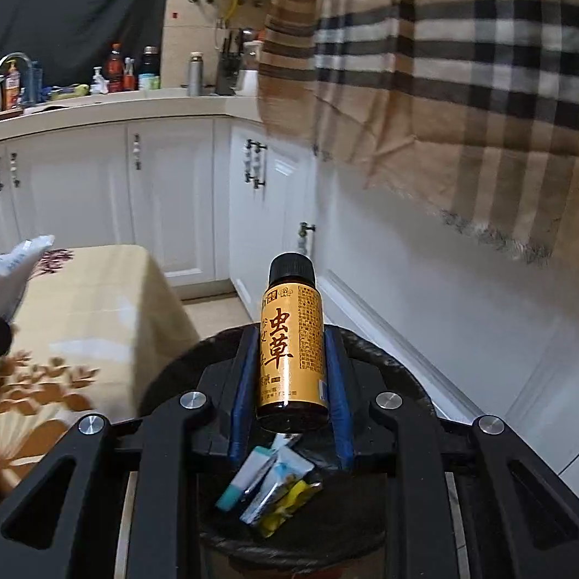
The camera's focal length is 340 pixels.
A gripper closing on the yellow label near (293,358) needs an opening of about 2.0 cm.
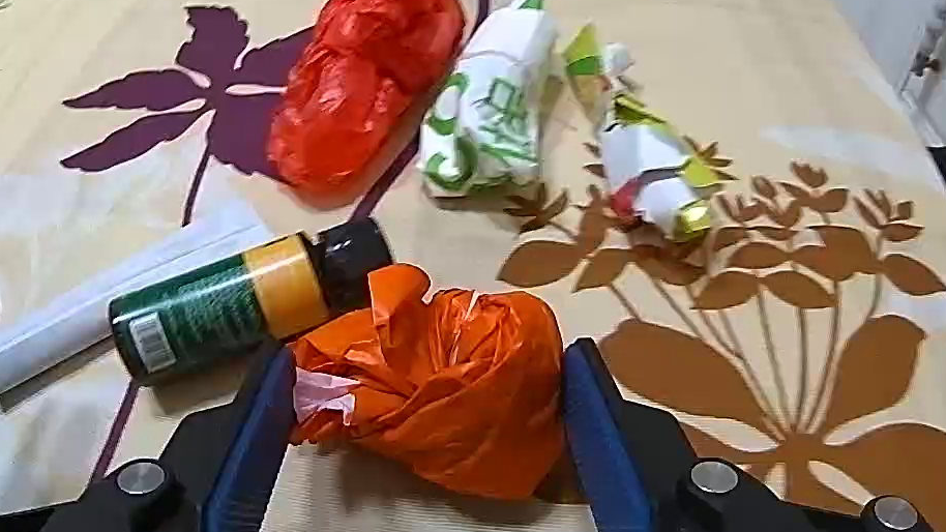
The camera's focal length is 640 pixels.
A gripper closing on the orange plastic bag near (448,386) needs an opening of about 3.5 cm.
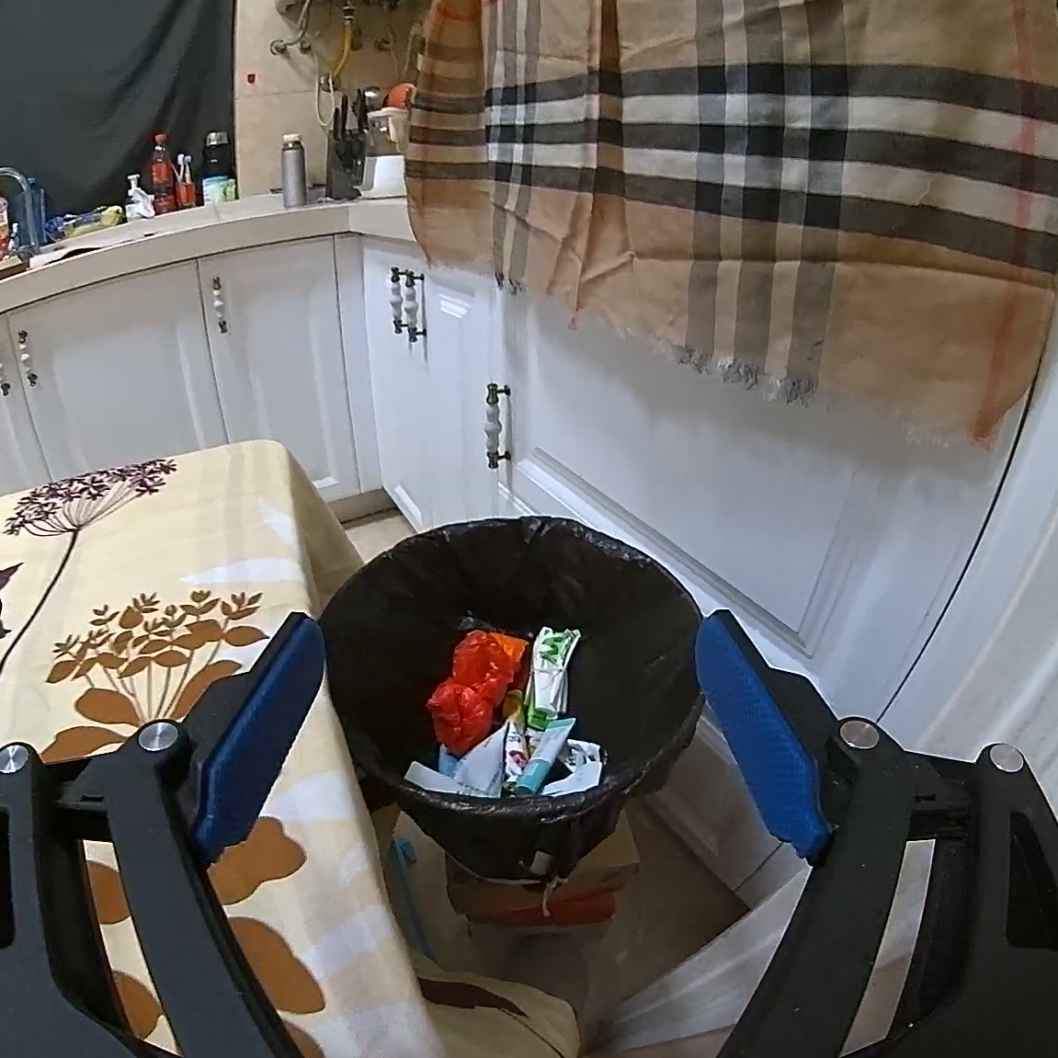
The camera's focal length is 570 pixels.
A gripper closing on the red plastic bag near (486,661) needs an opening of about 4.4 cm.
